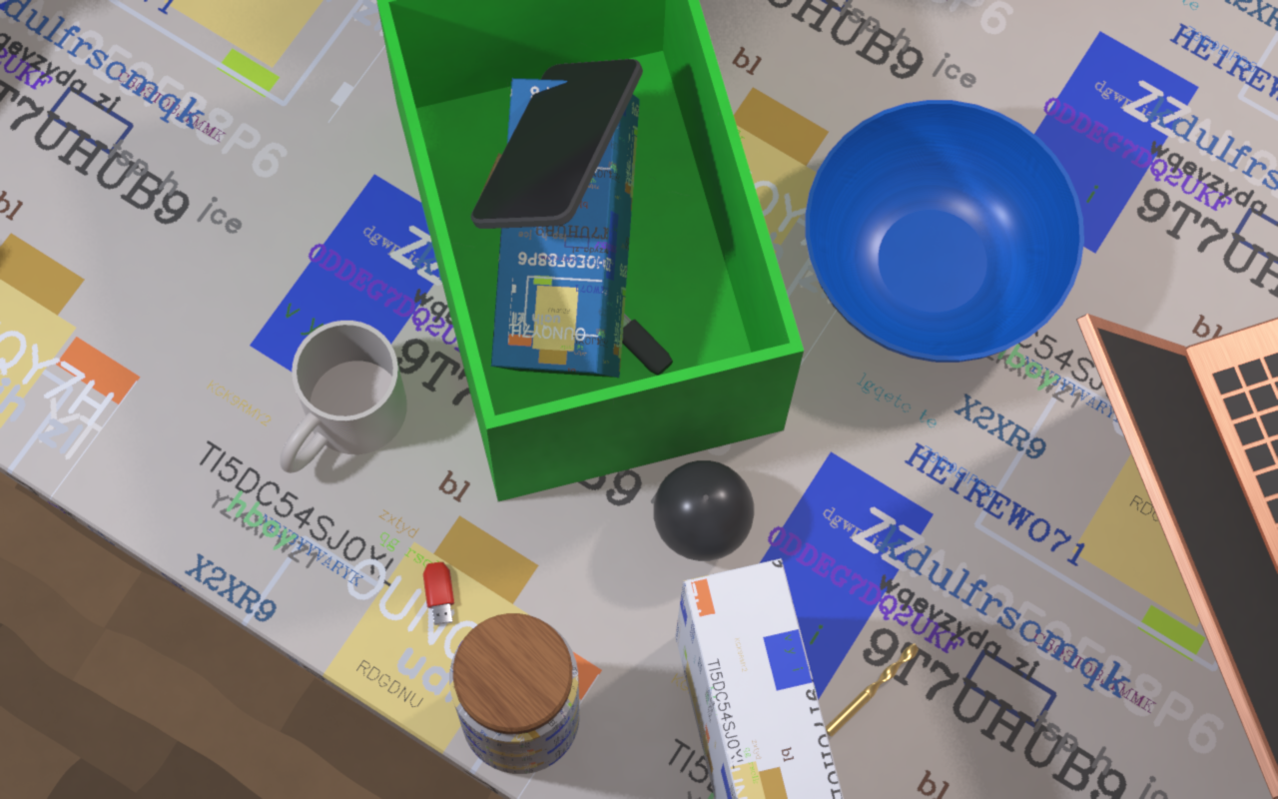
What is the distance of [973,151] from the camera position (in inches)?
65.63

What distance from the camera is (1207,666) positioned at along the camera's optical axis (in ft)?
5.22

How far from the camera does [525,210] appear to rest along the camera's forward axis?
4.893 feet

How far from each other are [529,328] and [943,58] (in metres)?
0.38

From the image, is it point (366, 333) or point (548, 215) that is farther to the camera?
point (366, 333)

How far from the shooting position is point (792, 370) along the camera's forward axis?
150.6cm

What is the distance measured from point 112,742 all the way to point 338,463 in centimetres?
67.7

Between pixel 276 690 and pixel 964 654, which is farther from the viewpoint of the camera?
pixel 276 690

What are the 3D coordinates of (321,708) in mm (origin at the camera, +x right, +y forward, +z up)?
(-289, 2194, -282)

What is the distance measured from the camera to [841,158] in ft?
5.38

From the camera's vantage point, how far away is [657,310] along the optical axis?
1658mm

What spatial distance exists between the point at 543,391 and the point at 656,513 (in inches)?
5.10

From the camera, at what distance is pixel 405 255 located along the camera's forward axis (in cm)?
167.0

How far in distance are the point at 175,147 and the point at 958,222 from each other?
55.2cm

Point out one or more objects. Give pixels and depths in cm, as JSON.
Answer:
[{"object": "mug", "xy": [344, 388], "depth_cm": 163.6}, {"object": "ball", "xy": [703, 510], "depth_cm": 155.0}]

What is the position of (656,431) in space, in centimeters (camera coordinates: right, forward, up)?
(1.1, 155.8, -2.1)

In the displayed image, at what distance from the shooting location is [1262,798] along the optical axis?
1.57 metres

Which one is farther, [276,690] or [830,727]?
[276,690]
